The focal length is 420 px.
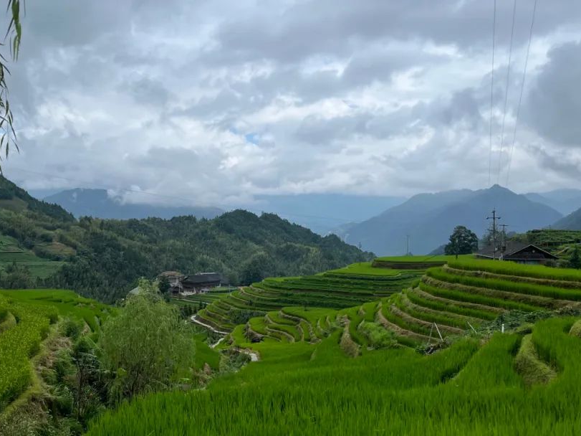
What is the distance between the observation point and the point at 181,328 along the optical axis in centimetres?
1788

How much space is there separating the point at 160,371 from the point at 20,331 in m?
5.47

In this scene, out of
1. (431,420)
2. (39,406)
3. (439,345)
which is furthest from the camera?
(439,345)

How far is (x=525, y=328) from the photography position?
42.1 ft

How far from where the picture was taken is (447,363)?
955 cm

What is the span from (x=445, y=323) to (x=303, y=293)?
53.8 m

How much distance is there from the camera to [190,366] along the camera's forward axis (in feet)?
65.1

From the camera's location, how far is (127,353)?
51.7ft

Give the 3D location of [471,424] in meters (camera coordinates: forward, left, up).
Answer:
(4.98, -2.08, -2.39)

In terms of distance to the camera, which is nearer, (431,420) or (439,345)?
(431,420)

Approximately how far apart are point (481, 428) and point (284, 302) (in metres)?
73.2

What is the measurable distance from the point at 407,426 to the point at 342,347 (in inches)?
809

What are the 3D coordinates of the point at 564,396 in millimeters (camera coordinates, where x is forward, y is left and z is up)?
(5936, -3703, -2416)

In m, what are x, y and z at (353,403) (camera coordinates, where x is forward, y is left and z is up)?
(6.34, -0.93, -2.78)

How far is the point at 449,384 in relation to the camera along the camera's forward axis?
732 cm

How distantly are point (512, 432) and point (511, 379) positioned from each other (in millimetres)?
3778

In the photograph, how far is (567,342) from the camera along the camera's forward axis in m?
9.05

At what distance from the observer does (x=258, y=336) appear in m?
51.7

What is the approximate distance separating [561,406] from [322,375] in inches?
187

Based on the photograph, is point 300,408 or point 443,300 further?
point 443,300

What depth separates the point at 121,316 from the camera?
52.8 ft

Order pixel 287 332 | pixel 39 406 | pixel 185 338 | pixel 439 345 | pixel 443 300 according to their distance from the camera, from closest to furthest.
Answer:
pixel 39 406 → pixel 439 345 → pixel 185 338 → pixel 443 300 → pixel 287 332

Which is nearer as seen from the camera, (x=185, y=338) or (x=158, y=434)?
(x=158, y=434)
